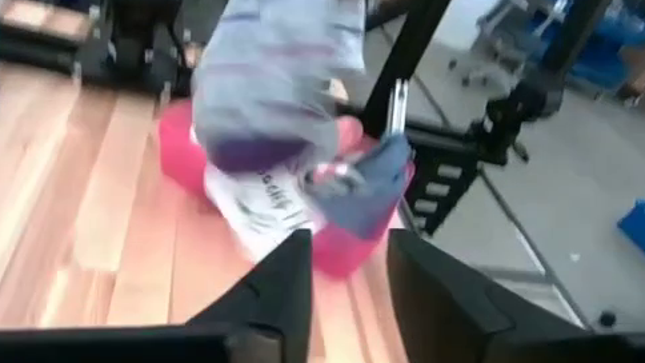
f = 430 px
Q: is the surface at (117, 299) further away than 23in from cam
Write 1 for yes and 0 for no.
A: 0
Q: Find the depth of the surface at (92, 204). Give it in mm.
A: 397mm
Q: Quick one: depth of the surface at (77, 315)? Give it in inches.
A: 12.5in
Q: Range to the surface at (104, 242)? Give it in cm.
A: 37.2cm
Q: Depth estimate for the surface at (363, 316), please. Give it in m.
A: 0.414m
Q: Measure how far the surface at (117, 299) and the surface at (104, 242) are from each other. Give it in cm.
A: 6.0cm
